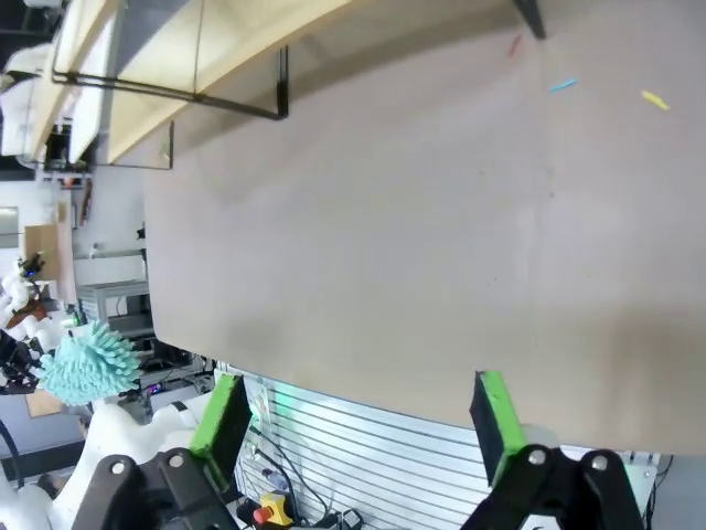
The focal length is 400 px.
Straight-line distance, the point at 249,247 to the point at 97,124, in inches? Leave out the unit.
Answer:
48.1
Is it the case that the point at 249,247 lies farther from the camera than the point at 97,124? Reply YES or NO.
Answer:
NO
What is the distance between the camera and the point at 152,366, in inches? Leave out the unit.
Answer:
91.4
